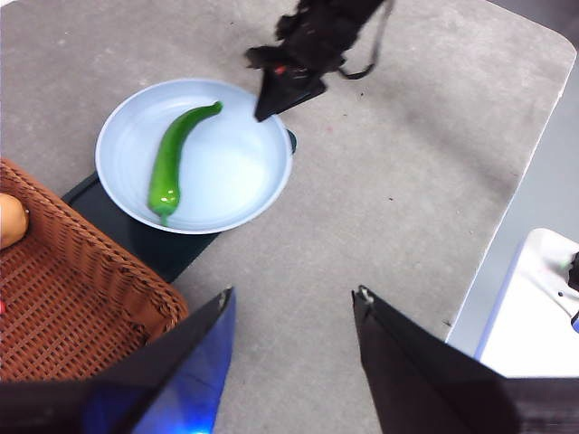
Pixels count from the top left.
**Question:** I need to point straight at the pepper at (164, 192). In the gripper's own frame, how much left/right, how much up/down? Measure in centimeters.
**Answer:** left 14.2, down 5.7

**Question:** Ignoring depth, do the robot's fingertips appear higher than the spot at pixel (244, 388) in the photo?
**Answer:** yes

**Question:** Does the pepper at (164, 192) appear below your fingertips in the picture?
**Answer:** no

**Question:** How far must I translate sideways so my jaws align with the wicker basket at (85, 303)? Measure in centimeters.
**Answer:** left 20.4

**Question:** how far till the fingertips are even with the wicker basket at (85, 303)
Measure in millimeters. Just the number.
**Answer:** 230

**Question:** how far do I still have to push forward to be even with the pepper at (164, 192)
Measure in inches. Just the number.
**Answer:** 12.2

